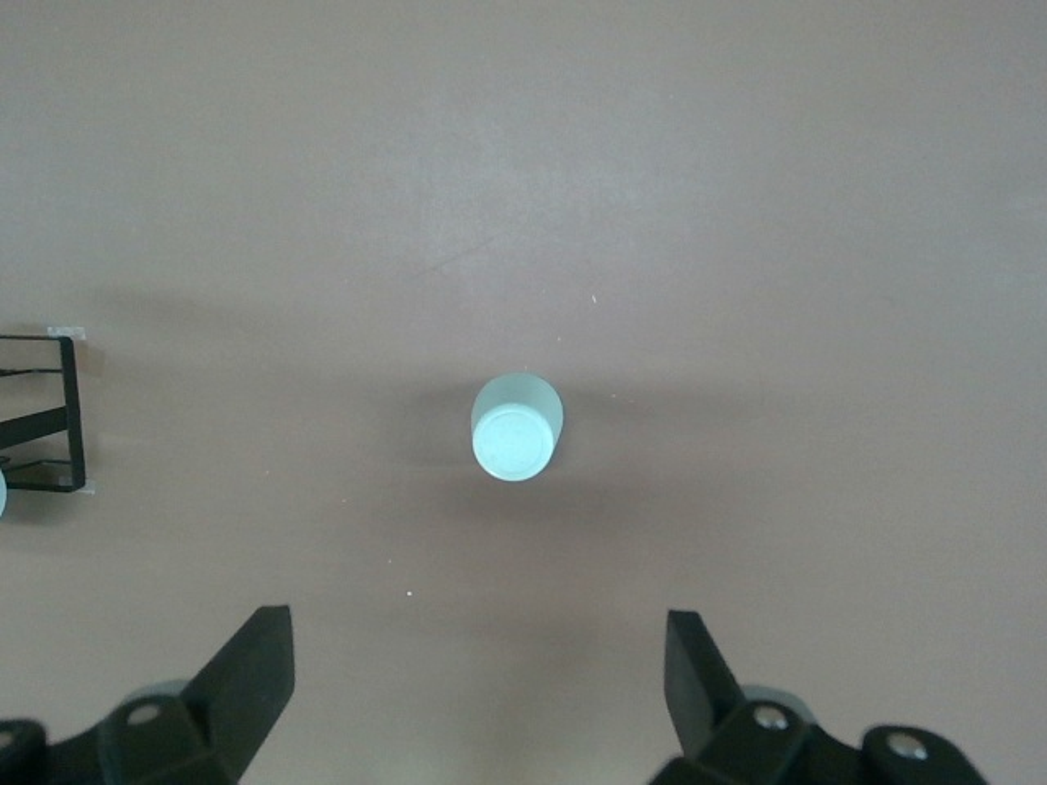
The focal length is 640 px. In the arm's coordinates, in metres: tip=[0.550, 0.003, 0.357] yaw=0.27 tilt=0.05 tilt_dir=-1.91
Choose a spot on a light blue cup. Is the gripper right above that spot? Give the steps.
Light blue cup: at (517, 409)
Spot straight below the gripper: (518, 420)
Gap right in the picture ≈ -0.001 m
Gap up in the picture ≈ 0.007 m
Picture right, in the arm's axes = (cos(yaw), sin(yaw)) = (cos(0.27), sin(0.27)) = (0.964, 0.267)
Picture up, in the arm's axes = (-sin(yaw), cos(yaw)) = (-0.267, 0.964)
Move = gap right × picture right + gap up × picture up = -0.001 × (0.964, 0.267) + 0.007 × (-0.267, 0.964) = (-0.003, 0.006) m
New position = tip + move = (0.550, 0.003) + (-0.003, 0.006) = (0.547, 0.009) m
Length of the move = √((-0.003)² + 0.006²) = 0.007 m
Lined up (within 0.02 m)? 0.007 < 0.02, so yes
